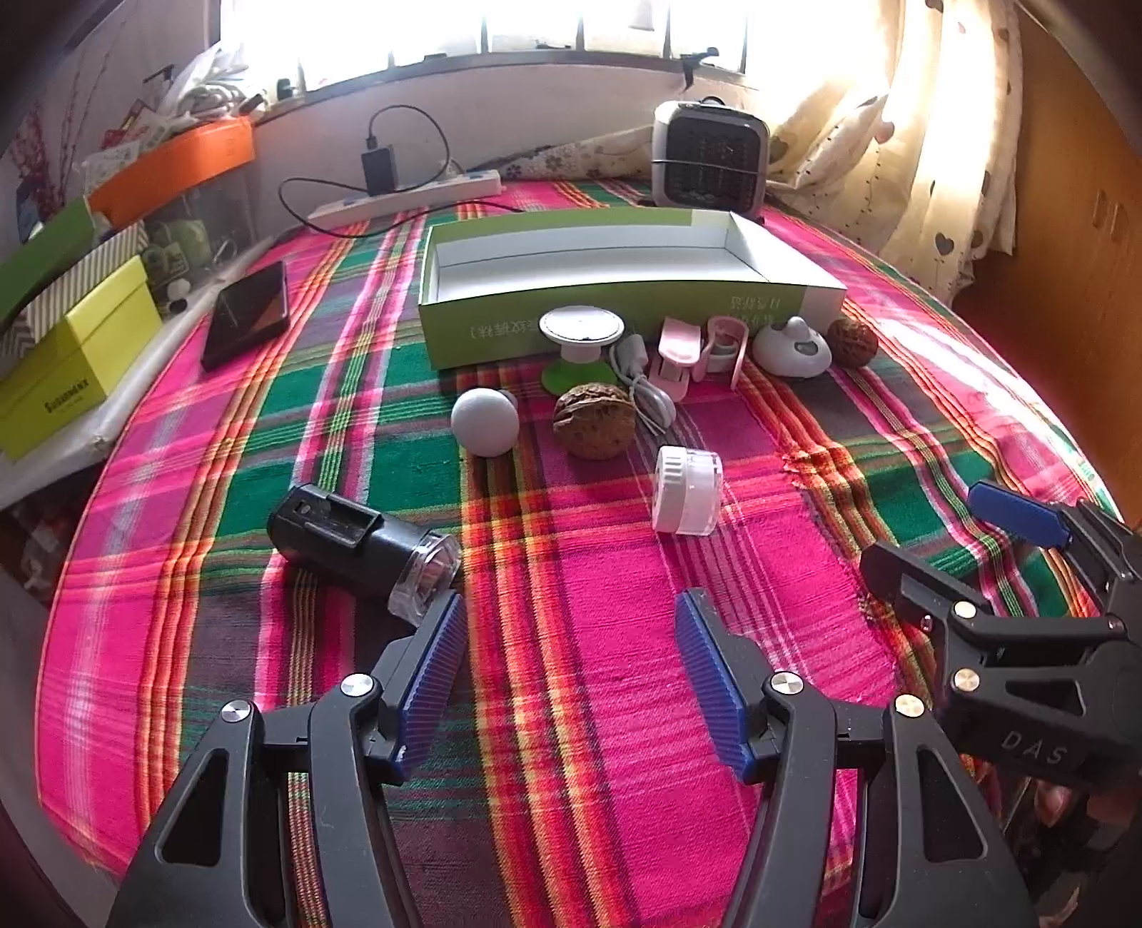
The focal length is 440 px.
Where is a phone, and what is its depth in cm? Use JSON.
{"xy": [247, 311], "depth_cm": 25.5}
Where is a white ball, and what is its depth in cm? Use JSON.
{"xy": [486, 422], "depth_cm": 15.1}
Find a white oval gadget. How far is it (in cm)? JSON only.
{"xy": [791, 347], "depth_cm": 19.1}
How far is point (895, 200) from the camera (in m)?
0.513
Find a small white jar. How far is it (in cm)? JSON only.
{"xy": [687, 490], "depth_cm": 12.3}
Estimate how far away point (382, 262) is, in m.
0.309
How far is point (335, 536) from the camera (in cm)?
11.7
